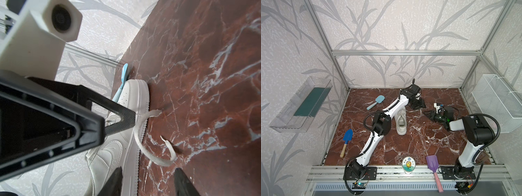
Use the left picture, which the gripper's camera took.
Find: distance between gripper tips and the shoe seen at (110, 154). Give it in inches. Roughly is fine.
6
